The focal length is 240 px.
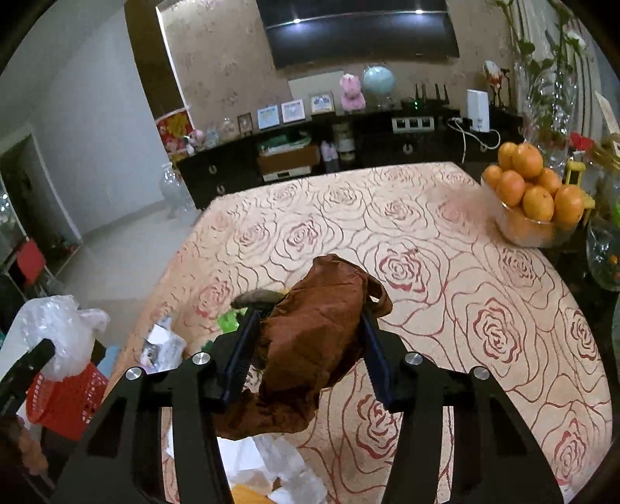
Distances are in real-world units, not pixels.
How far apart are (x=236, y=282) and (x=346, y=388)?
215mm

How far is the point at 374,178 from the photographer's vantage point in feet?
1.635

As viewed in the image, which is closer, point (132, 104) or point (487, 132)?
point (487, 132)

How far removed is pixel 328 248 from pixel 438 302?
6.81 inches

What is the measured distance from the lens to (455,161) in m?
1.066

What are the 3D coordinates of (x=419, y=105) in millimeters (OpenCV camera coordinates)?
(610, -819, 1010)

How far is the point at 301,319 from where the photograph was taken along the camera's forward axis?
0.105 meters

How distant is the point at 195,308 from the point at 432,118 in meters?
1.325

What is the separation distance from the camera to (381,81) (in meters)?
0.990

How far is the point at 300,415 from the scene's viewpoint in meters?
0.096

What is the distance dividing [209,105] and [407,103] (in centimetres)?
136.7

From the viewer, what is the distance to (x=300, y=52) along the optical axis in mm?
1062

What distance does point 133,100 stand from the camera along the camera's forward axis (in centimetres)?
130.5

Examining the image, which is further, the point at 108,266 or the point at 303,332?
the point at 108,266

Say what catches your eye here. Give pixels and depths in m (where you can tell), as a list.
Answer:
- flower vase (550,109)
- crumpled brown bag (314,333): 0.099 m

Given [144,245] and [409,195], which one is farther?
[144,245]

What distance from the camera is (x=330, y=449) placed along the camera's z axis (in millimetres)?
148

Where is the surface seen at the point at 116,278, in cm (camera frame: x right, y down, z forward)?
(-133.4, 15.7, 127.8)
